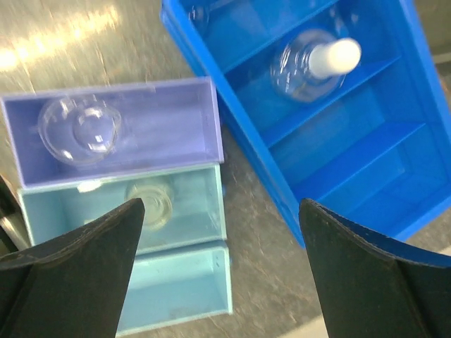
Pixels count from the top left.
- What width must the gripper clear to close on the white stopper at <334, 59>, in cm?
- 2.6 cm.
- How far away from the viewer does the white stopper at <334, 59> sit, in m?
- 0.225 m.
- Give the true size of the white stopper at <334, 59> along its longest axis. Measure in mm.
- 45 mm.
